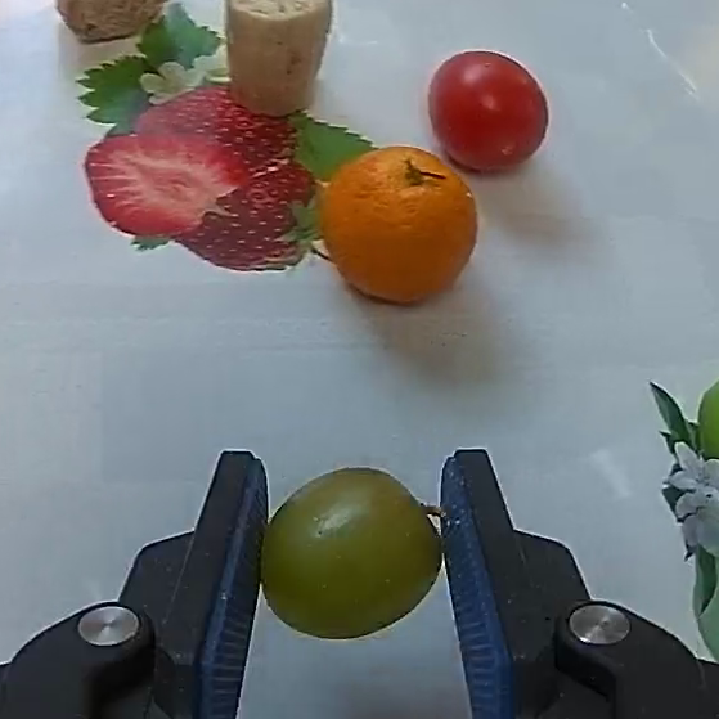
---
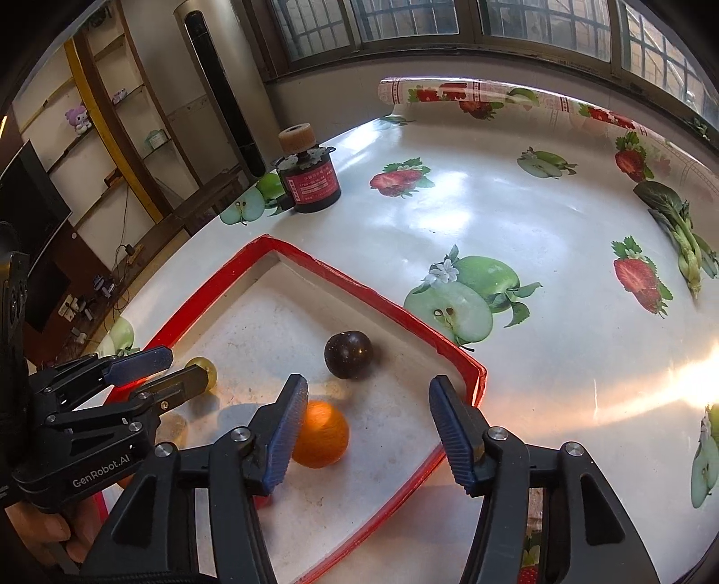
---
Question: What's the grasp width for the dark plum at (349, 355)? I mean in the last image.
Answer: 3 centimeters

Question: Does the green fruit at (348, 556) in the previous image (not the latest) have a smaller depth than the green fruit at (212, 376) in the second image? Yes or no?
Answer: Yes

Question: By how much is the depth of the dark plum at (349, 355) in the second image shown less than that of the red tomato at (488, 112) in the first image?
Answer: 5 centimeters

